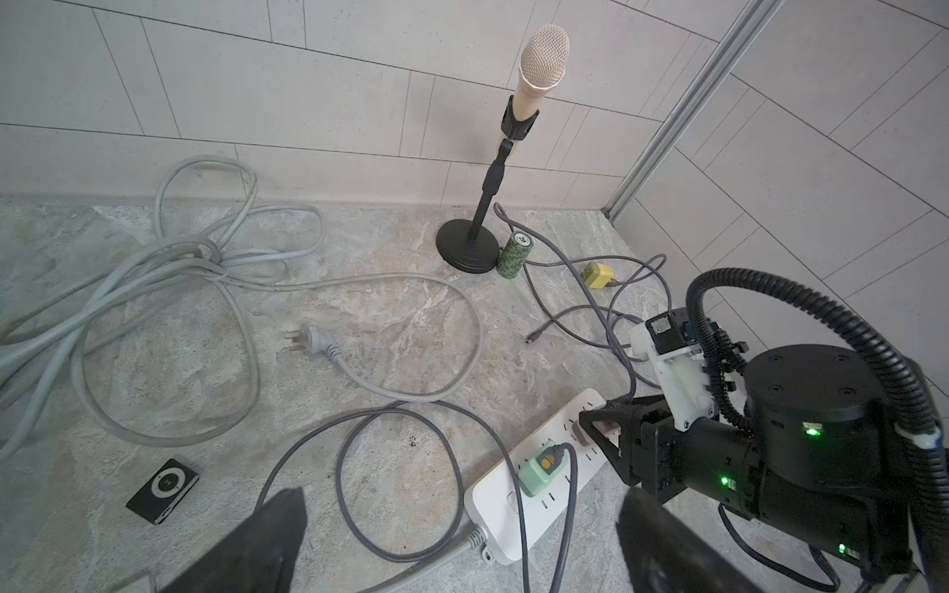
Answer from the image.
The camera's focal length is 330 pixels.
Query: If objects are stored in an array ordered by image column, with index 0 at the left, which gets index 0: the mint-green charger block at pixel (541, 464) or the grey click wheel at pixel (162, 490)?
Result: the grey click wheel
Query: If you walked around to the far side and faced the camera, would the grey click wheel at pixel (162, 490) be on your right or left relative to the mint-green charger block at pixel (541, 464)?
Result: right
